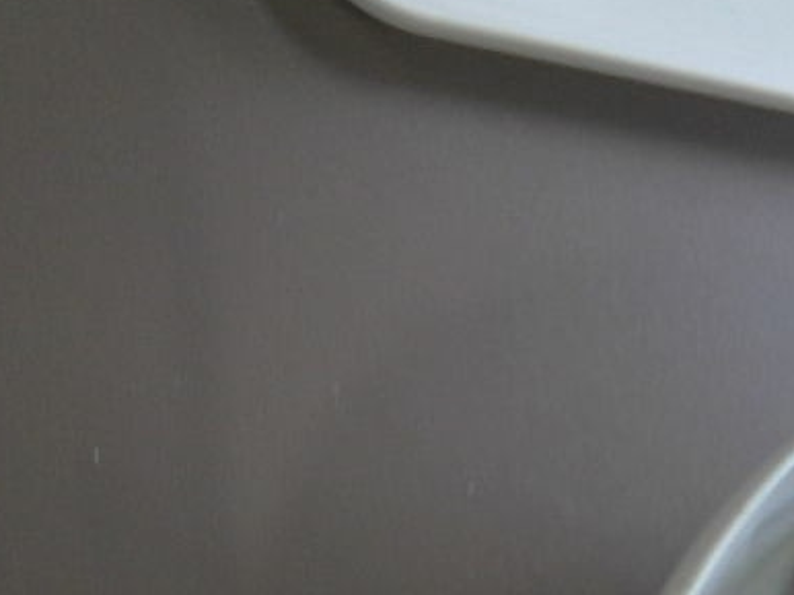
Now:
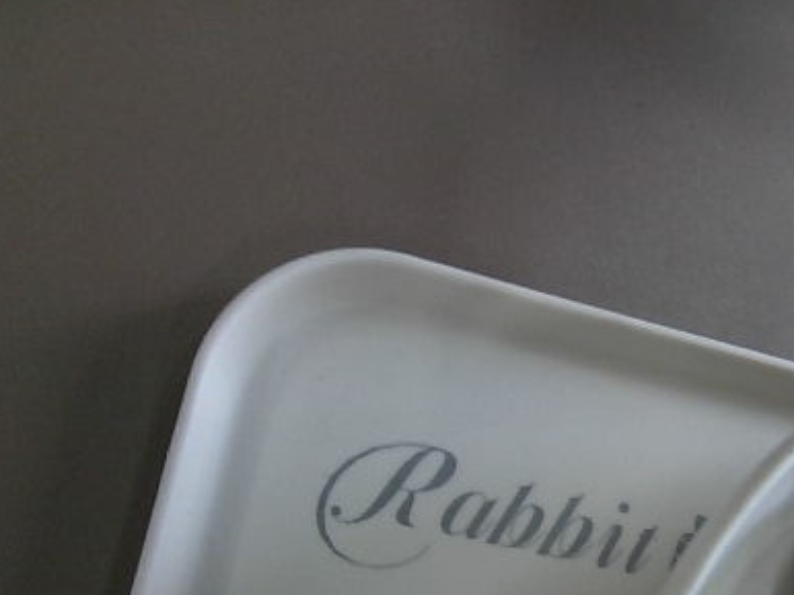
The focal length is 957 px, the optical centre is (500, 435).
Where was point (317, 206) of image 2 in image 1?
out of view
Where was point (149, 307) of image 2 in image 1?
out of view
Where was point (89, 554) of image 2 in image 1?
out of view
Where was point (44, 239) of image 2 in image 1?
out of view
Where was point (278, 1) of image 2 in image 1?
out of view
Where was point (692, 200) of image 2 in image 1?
out of view
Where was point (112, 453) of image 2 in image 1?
out of view
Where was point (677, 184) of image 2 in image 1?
out of view
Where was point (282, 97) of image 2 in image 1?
out of view
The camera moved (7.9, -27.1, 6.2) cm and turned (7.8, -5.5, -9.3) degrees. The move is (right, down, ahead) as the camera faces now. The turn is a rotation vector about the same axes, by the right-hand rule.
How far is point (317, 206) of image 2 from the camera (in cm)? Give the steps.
Same point in image 1: out of view, so can't triangulate
Estimated depth: about 21.0 cm
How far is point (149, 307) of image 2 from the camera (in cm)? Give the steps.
Same point in image 1: out of view, so can't triangulate
Estimated depth: about 19.7 cm
